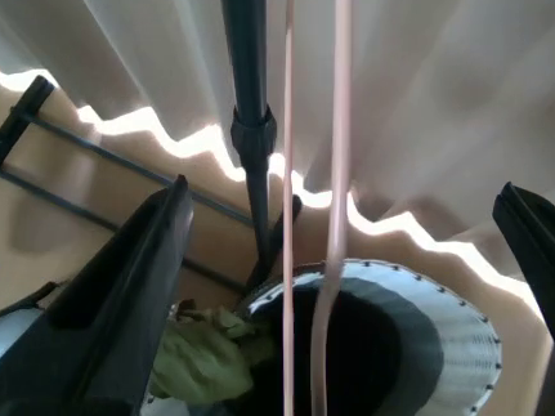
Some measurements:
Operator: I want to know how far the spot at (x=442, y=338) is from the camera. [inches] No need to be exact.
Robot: 28
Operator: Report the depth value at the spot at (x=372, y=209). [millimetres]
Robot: 1027
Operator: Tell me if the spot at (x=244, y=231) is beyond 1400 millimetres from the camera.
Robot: No
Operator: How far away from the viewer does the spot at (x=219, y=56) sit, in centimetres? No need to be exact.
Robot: 67
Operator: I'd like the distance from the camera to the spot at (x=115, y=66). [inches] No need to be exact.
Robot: 33
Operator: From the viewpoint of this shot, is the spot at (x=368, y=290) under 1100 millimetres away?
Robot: Yes
